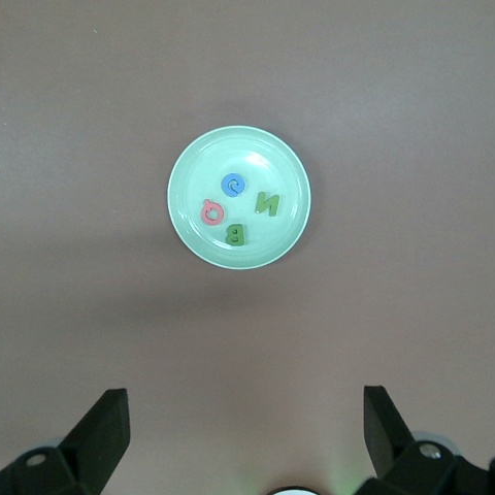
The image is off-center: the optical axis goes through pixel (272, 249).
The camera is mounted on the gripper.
Where would the small green letter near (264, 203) be in the camera's coordinate system (x right, y down, z forward)? Give x, y, z in mm.
(-12, -65, 571)
